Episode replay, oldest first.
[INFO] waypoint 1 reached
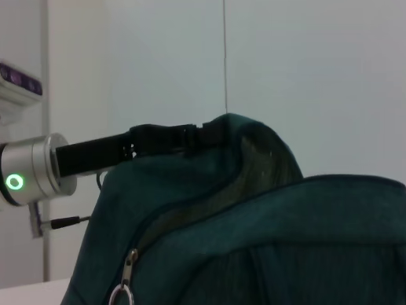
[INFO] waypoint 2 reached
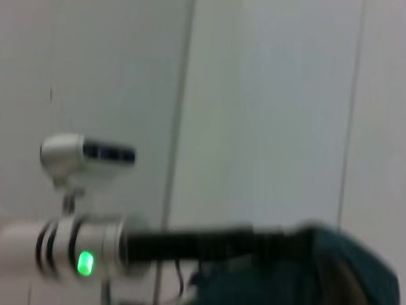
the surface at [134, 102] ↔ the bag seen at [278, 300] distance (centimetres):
109.9
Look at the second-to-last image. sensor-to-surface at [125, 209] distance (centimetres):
35.5
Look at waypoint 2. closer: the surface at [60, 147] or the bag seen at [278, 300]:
bag seen at [278, 300]
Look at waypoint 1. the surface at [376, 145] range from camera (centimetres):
58.2
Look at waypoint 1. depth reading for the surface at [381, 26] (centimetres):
56.9
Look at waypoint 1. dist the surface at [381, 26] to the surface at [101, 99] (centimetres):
69.8
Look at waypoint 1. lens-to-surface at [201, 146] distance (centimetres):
38.1
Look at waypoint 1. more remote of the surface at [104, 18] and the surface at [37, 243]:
surface at [37, 243]
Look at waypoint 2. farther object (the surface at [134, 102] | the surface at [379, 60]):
surface at [134, 102]
